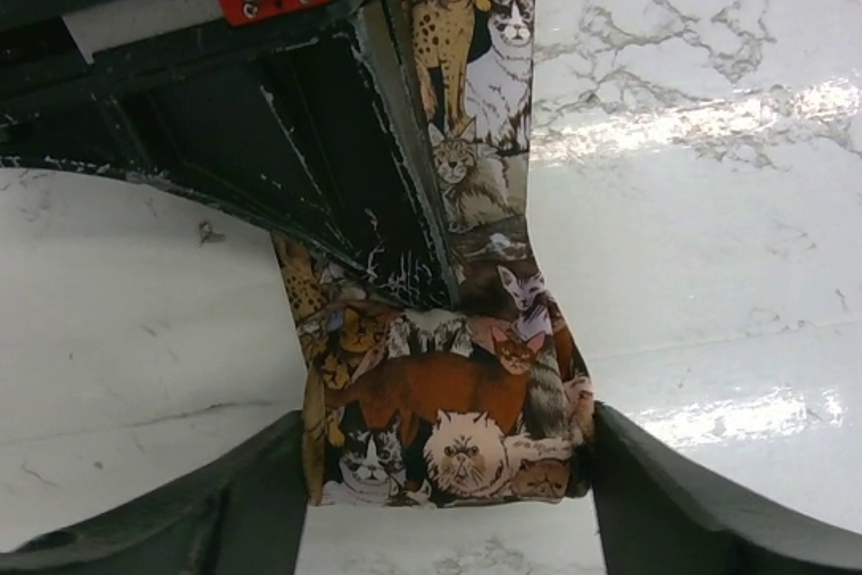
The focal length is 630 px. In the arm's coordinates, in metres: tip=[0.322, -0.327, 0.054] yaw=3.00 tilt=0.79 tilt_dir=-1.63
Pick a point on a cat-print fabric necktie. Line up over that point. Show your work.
Cat-print fabric necktie: at (445, 407)
Spot straight below the gripper: (450, 423)
Offset right in the picture ≈ 0.000 m
Offset up in the picture ≈ 0.006 m
Picture right, in the arm's axes = (cos(yaw), sin(yaw)) = (cos(3.00), sin(3.00)) = (-0.990, 0.141)
Picture up, in the arm's axes = (-sin(yaw), cos(yaw)) = (-0.141, -0.990)
Move = offset right · picture right + offset up · picture up = 0.000 · (-0.990, 0.141) + 0.006 · (-0.141, -0.990) = (-0.001, -0.006) m
New position = tip + move = (0.322, -0.327) + (-0.001, -0.006) = (0.321, -0.333) m
Distance to move = √((-0.001)² + (-0.006)²) = 0.006 m
Lined up to begin with (within 0.02 m)? 0.006 < 0.02, so yes
